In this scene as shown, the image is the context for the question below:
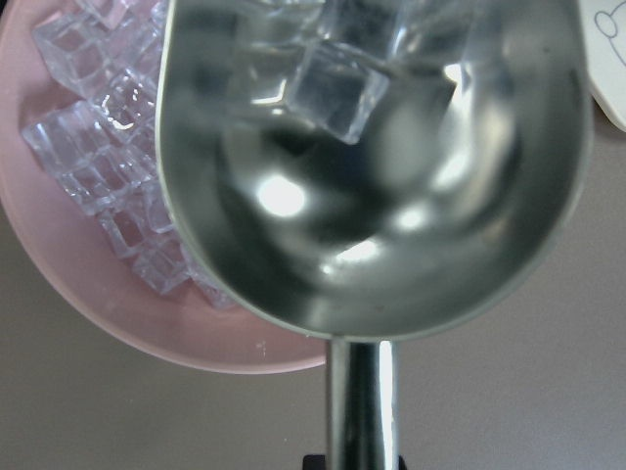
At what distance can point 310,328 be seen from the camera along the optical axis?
0.365 ft

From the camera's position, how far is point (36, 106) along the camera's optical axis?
0.219 metres

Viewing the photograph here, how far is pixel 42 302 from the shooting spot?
10.17 inches

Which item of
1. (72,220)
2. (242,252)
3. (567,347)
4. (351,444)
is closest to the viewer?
(351,444)

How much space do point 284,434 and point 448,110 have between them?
216 mm

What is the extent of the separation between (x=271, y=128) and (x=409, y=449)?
0.757 feet

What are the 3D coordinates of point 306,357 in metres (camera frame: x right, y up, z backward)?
(-0.003, -0.055, -0.201)

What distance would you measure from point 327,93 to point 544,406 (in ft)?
0.856

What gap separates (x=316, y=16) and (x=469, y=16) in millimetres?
42

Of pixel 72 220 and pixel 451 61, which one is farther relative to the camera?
pixel 72 220

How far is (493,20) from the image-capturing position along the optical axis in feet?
0.404

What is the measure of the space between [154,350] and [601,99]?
12.09 inches

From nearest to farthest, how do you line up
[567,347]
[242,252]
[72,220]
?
1. [242,252]
2. [72,220]
3. [567,347]

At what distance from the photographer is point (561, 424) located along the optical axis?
0.288 meters

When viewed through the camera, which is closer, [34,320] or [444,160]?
[444,160]

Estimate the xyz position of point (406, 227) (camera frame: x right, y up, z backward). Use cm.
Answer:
(2.7, 0.2, -13.3)

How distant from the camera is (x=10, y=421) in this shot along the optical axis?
0.254 metres

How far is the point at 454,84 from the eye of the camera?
13.0 cm

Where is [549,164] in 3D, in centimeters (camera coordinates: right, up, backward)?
(6.6, 1.9, -12.6)

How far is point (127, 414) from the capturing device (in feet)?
0.856

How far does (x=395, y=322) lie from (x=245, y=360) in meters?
0.107

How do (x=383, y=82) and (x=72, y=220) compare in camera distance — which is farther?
(x=72, y=220)

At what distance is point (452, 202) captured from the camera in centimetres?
13.2
